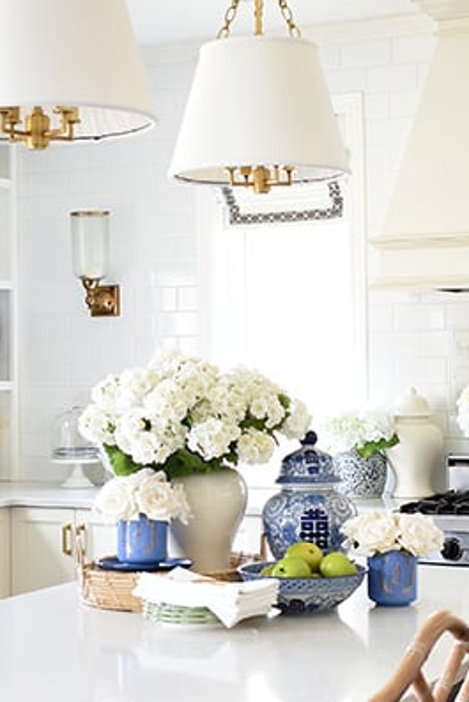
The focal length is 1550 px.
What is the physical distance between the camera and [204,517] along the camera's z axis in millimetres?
3106

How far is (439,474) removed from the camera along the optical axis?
18.8ft

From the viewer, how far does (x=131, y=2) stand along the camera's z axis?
18.1 feet

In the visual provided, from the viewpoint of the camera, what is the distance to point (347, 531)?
3121mm

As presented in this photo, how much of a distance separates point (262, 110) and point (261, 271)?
3080 millimetres

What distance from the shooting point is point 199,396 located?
3.03 metres

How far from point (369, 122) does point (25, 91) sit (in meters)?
3.76

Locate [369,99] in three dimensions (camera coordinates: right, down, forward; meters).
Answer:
(0.50, -0.94, 5.91)

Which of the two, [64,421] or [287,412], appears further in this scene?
[64,421]

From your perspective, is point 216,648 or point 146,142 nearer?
point 216,648

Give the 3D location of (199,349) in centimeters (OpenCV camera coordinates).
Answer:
(-14, -1, 625)

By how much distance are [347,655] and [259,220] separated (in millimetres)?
3654

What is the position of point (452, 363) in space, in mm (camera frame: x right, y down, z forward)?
(809, 49, 5800)

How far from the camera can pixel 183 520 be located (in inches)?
123

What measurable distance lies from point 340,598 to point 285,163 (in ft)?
2.85

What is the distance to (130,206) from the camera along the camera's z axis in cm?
639

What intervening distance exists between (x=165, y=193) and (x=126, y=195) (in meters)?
0.18

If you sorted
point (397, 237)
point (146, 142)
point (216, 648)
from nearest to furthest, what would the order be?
point (216, 648)
point (397, 237)
point (146, 142)

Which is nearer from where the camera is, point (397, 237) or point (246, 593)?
point (246, 593)

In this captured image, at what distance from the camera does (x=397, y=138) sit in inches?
231

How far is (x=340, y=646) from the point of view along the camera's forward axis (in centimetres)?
274

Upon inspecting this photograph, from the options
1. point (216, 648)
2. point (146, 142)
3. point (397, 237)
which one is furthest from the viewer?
point (146, 142)

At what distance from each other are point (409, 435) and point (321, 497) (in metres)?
2.49
